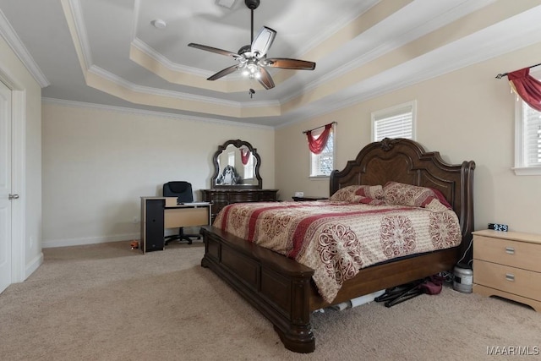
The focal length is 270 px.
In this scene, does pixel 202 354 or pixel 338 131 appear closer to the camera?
pixel 202 354

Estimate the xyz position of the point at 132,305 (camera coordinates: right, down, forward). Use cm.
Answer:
(-125, 114, 245)

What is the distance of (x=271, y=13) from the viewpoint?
10.5 ft

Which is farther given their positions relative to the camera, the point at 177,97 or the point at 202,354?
the point at 177,97

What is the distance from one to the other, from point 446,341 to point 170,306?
2.19 m

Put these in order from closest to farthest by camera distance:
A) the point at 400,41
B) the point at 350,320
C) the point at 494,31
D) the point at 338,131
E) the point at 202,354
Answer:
the point at 202,354
the point at 350,320
the point at 494,31
the point at 400,41
the point at 338,131

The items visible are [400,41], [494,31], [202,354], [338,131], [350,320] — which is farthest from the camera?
[338,131]

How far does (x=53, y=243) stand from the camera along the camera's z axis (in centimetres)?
469

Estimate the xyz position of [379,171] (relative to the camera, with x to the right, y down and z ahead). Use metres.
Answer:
(1.63, -0.14, 4.02)

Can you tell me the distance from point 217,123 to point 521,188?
5199 millimetres

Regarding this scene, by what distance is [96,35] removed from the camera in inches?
125

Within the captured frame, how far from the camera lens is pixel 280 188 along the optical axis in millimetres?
6578

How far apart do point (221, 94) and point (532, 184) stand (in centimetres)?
466

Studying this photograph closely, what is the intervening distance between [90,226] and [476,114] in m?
6.20

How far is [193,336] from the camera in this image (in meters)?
1.94

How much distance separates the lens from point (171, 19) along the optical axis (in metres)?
3.27

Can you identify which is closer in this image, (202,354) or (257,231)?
(202,354)

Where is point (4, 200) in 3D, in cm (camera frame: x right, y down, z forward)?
(-281, 21, 285)

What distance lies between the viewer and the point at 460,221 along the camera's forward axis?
303 cm

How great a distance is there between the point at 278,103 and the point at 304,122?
0.69m

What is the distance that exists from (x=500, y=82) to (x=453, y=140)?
732 mm

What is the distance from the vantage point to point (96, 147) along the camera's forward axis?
5.01m

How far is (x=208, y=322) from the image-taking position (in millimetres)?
2145
